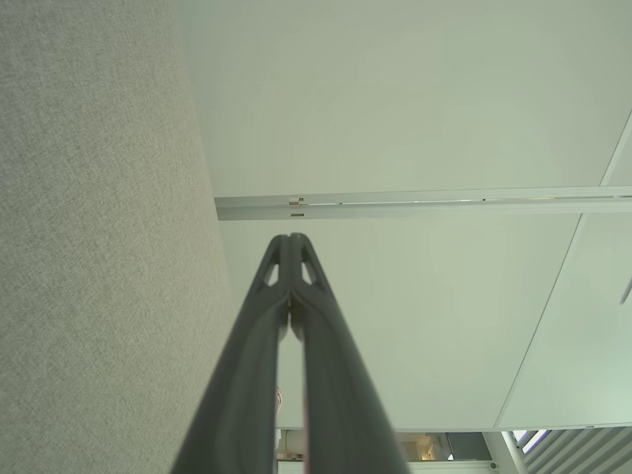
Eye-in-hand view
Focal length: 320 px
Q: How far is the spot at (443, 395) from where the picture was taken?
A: 51.3 in
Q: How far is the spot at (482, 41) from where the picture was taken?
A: 25.2 in
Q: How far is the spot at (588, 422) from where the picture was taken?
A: 52.8 in
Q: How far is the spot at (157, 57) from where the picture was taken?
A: 11.4 in
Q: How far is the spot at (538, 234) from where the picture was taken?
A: 36.2 in
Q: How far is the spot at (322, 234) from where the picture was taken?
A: 35.5 in
